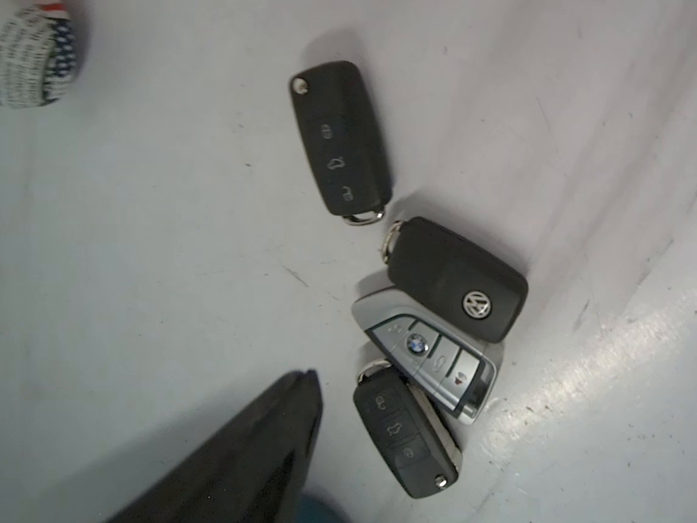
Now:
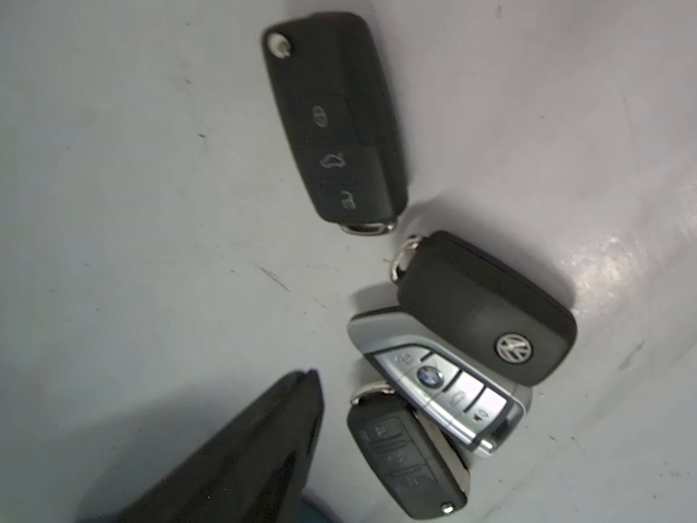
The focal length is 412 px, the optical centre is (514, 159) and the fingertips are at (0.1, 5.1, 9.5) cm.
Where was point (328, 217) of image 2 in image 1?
[334, 210]
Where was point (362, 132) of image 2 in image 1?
[356, 140]
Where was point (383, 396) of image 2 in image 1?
[381, 371]
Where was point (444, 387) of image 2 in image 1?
[428, 353]
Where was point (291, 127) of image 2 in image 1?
[308, 144]
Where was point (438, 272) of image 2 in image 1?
[415, 245]
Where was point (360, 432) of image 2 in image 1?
[363, 404]
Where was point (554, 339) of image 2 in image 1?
[508, 294]
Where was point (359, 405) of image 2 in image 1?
[363, 382]
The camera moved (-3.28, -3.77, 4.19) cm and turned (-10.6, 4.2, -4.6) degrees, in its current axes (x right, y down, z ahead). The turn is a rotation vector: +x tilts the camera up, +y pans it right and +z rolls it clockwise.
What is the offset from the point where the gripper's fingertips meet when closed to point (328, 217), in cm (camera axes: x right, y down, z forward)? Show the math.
Match in image 1: (334, 210)
Lens distortion: small
Without the rotation = (334, 210) rotated by (10.6, -4.2, 4.6) degrees = (297, 118)
Disparity in y = 118 - 217 = -99 px
Pixels from centre = 118 - 159 = -41 px
Depth = (focal length × move down - pixels from centre × move ahead) / disparity = (412 × (-3.77) - (-41) × 4.19) / (-99) = (-1553.24 - (-171.79)) / (-99) = -1381.45 / (-99) = 14.0 cm
Right of the camera ≈ -6.3 cm
Down from the camera ≈ 1.8 cm
Offset = (right, down, depth) - fingertips = (-6.3, 1.8, 14.0) - (0.1, 5.1, 9.5) = (-6.4, -3.3, 4.5) cm
Would closing now pinch that exact spot? no
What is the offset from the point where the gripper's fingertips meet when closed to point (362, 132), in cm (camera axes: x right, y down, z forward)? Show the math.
Match in image 1: (356, 140)
Lens distortion: small
Without the rotation = (356, 140) rotated by (10.6, -4.2, 4.6) degrees = (320, 45)
Disparity in y = 45 - 132 = -87 px
Pixels from centre = 45 - 159 = -114 px
Depth = (focal length × move down - pixels from centre × move ahead) / disparity = (412 × (-3.77) - (-114) × 4.19) / (-87) = (-1553.24 - (-477.66)) / (-87) = -1075.58 / (-87) = 12.4 cm
Right of the camera = (x - centre x) × depth / focal length = (362 - 514) × 12.4 / 412 = -4.6 cm
Down from the camera = (y - centre y) × depth / focal length = (132 - 159) × 12.4 / 412 = -0.8 cm
Offset = (right, down, depth) - fingertips = (-4.6, -0.8, 12.4) - (0.1, 5.1, 9.5) = (-4.7, -5.9, 2.9) cm
Would closing now pinch that exact spot? no
